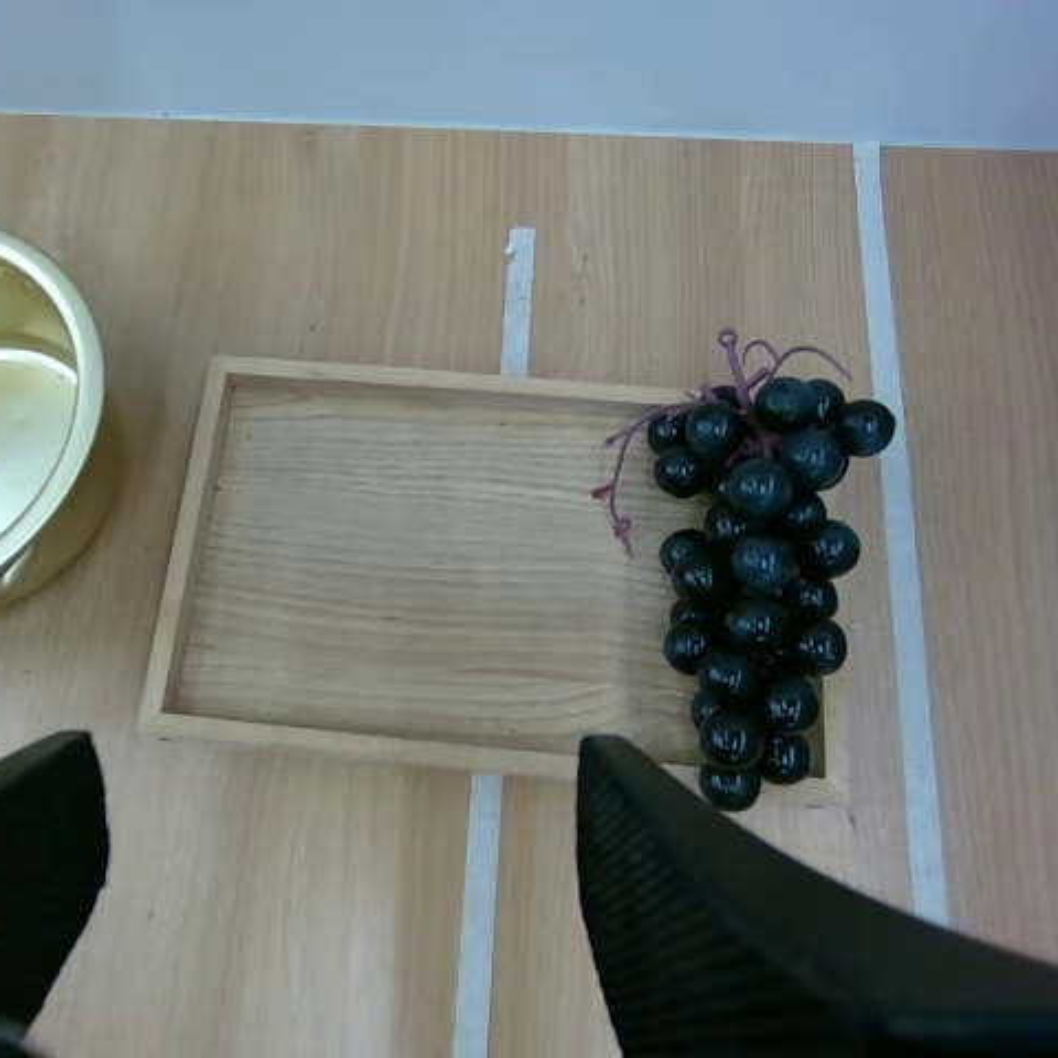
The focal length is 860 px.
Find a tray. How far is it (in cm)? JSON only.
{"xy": [386, 552], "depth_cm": 35.4}
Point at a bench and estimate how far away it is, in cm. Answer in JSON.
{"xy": [386, 221], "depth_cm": 41.3}
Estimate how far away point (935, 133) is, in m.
0.405
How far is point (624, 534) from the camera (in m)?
0.351
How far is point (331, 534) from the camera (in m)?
0.357
